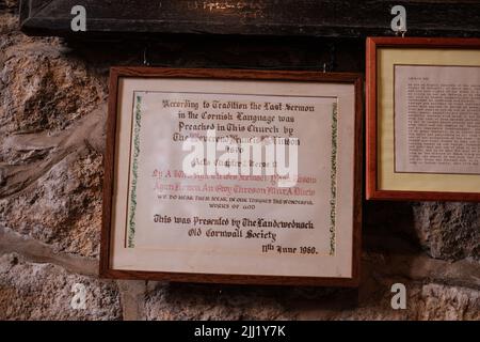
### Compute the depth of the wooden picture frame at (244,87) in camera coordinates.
4.5 feet.

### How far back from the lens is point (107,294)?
4.5 feet.

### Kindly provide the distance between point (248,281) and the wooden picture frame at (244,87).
1.2 feet.

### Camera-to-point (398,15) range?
4.5 feet.

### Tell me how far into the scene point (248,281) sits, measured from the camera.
4.3 feet.

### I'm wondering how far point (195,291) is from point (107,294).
0.5 feet.

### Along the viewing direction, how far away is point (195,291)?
4.5 feet.

